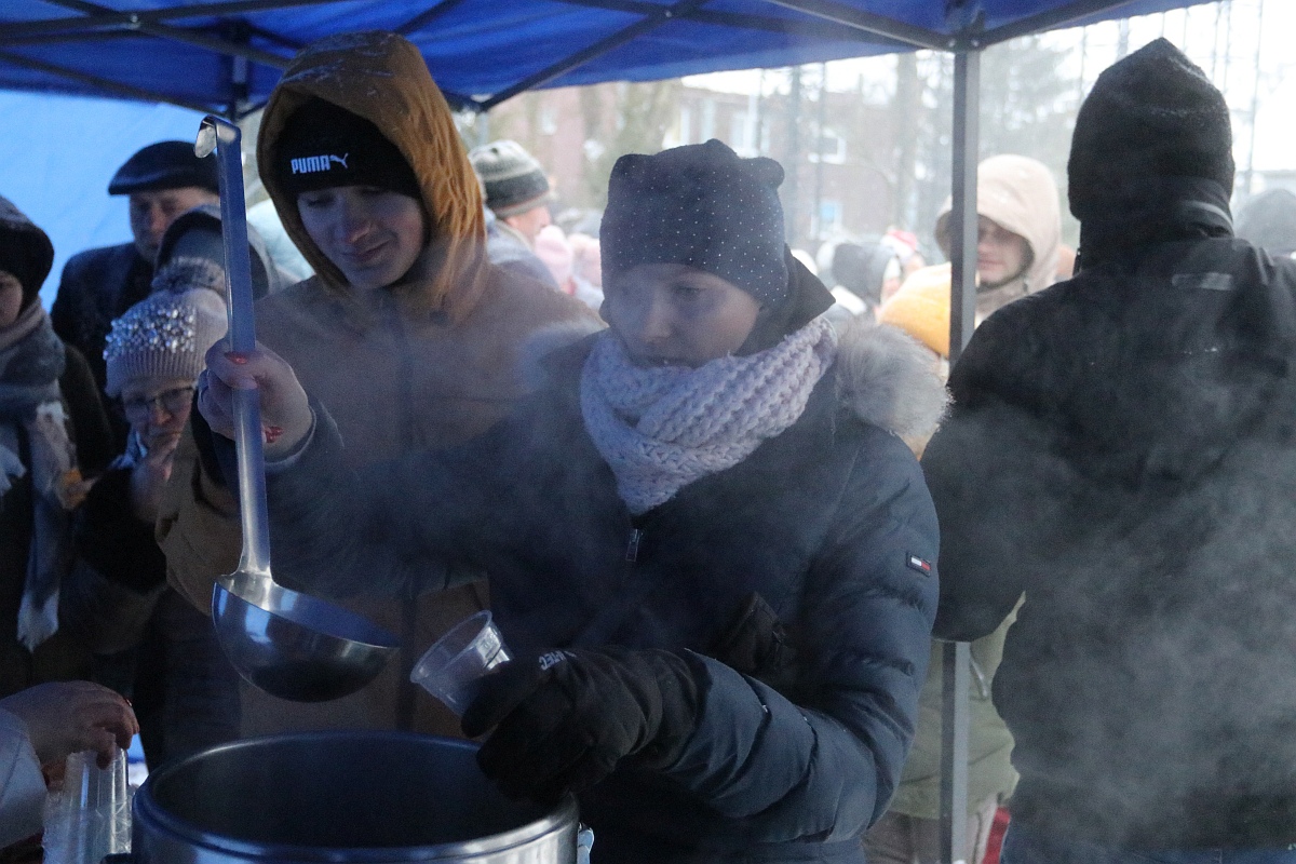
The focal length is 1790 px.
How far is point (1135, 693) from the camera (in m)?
2.242
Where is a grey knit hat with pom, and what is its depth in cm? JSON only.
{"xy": [163, 337], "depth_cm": 268.6}
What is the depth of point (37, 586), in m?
2.706
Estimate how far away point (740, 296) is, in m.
1.934
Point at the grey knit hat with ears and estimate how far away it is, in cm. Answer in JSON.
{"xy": [699, 218], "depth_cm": 192.2}
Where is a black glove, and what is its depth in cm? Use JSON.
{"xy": [582, 718], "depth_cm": 146.3}
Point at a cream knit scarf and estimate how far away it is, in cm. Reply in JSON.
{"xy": [694, 409], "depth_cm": 188.2}
